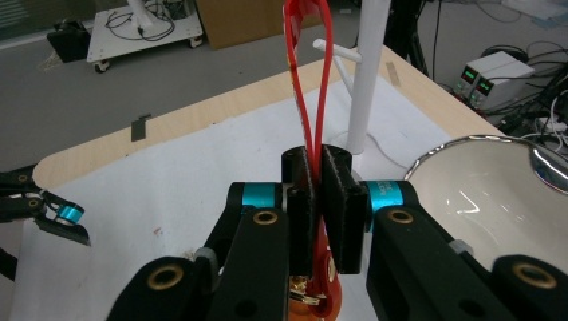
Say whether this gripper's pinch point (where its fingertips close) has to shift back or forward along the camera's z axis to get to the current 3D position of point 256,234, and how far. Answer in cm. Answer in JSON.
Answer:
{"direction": "back", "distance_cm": 5.0}

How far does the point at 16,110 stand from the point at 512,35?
2.730 m

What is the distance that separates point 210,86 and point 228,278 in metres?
1.564

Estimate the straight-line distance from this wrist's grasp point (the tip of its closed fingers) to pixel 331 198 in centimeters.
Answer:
2.5

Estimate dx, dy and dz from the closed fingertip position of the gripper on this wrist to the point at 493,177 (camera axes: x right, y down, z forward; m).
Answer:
(0.163, 0.008, 0.125)

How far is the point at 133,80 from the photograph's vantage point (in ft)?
5.289

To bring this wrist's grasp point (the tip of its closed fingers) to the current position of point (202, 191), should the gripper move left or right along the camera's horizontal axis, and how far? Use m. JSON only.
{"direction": "left", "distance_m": 0.103}

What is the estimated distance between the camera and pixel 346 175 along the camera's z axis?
0.086 metres

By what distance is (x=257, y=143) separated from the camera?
1.245 feet

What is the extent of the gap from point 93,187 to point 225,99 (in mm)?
225

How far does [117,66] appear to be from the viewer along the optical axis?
171.8 centimetres

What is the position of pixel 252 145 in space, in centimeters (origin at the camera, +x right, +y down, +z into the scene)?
(-4.1, -1.9, 37.9)

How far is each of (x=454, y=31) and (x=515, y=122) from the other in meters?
0.805

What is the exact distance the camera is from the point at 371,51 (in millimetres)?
235

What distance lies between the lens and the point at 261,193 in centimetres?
8.6

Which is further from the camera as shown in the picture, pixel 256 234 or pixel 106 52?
pixel 106 52

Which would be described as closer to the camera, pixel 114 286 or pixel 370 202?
pixel 370 202

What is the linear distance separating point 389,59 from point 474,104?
96.2cm

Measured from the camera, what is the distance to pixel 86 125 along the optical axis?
4.637ft

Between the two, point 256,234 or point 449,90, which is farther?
point 449,90

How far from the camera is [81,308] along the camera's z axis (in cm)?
27.1

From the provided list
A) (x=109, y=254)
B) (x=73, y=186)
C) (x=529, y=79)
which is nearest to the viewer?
(x=109, y=254)

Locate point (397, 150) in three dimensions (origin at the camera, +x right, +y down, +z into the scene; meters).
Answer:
(0.131, -0.011, 0.335)

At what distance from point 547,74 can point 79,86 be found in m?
2.286

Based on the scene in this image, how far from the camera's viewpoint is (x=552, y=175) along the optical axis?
0.181 m

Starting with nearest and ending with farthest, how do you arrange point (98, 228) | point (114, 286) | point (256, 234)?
point (256, 234) < point (114, 286) < point (98, 228)

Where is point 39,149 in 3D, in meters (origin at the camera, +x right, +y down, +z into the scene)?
(-1.131, -0.051, 1.338)
